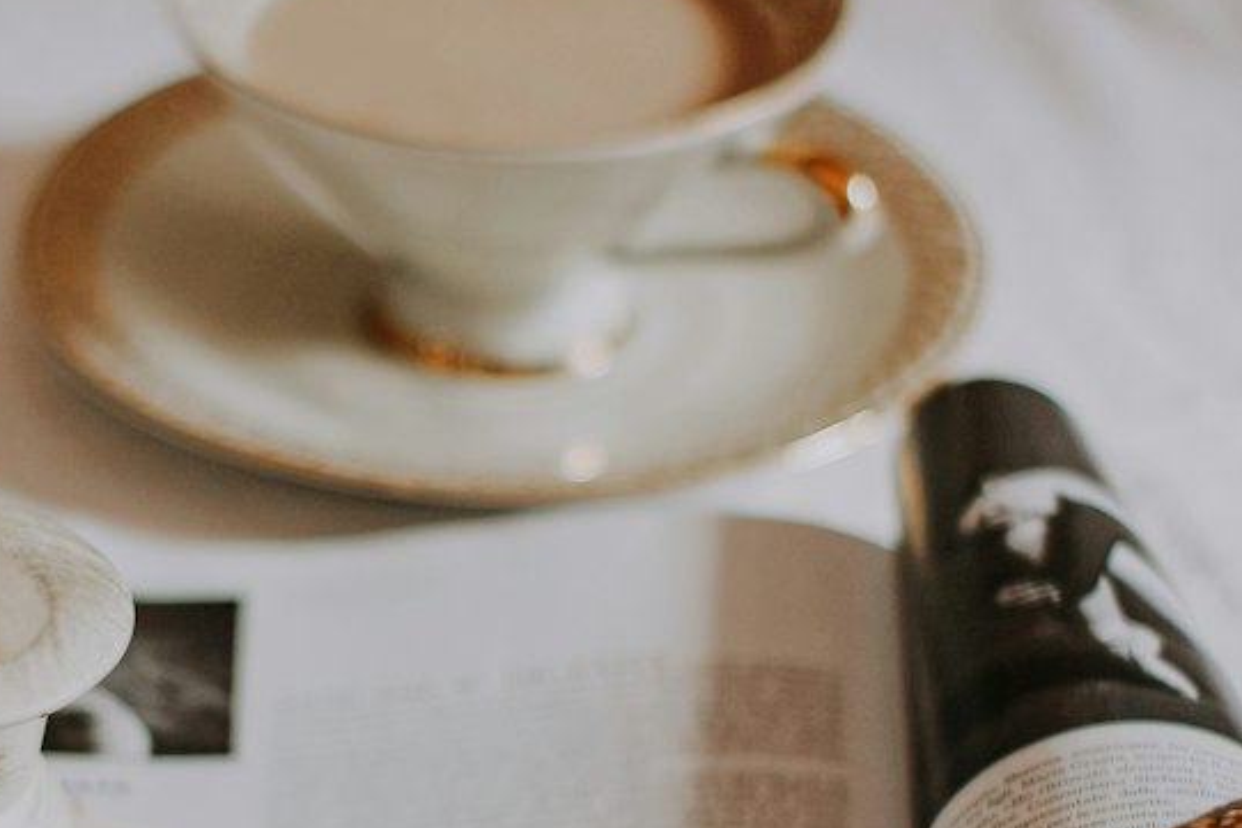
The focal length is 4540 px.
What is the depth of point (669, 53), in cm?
80.8
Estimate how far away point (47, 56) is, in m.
0.922
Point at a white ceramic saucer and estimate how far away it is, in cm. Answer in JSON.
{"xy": [389, 423], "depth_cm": 79.7}
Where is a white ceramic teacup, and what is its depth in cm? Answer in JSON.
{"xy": [513, 79], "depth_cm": 80.7}
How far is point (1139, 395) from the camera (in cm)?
80.1
